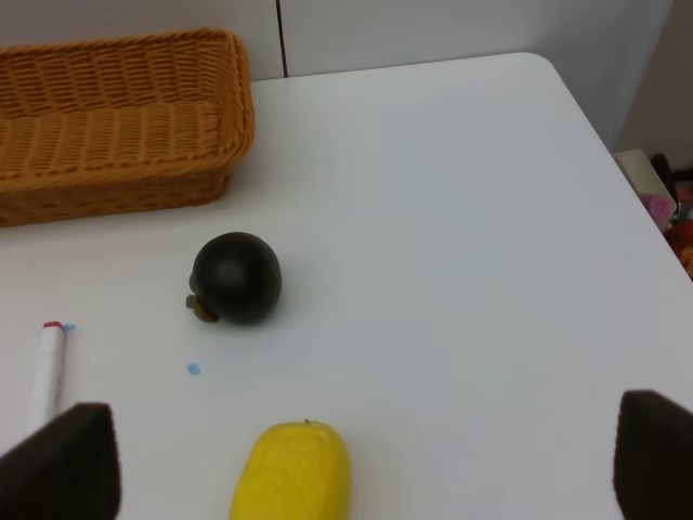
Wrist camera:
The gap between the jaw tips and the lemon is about 228mm.
